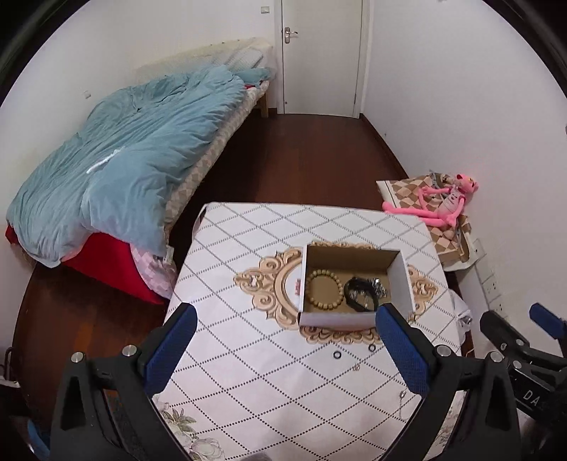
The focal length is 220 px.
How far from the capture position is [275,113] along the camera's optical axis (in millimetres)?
2182

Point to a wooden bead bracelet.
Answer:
[324,290]

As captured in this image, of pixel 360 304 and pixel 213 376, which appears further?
pixel 360 304

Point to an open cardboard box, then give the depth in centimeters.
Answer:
(399, 280), 34.2 centimeters

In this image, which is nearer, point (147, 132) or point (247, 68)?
point (147, 132)

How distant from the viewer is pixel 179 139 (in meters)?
0.573

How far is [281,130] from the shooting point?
1861 mm

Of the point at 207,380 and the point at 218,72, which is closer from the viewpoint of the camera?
the point at 207,380

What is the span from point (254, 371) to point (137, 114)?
1.647 metres

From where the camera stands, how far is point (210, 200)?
1231 mm

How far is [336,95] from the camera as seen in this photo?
1.954 meters

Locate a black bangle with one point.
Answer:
(359, 295)

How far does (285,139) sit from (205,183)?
81.5 centimetres

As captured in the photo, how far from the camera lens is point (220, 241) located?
462mm

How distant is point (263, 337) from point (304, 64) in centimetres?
241.1

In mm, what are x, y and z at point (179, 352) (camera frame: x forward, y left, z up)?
(83, 50, -52)

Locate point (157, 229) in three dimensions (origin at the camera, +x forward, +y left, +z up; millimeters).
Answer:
(438, 294, 25)

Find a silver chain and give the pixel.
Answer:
[378,285]

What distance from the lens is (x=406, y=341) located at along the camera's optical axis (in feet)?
0.242

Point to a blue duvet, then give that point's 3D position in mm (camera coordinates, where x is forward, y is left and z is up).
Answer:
(124, 170), at (404, 392, 170)

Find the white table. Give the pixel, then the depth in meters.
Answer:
[248,248], 0.449 meters

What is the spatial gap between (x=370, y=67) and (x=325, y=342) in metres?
2.422

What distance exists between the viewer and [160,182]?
0.462 metres
